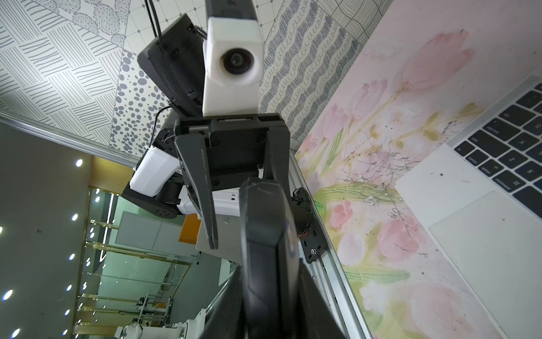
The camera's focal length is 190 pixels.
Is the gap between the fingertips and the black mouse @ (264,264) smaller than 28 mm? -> No.
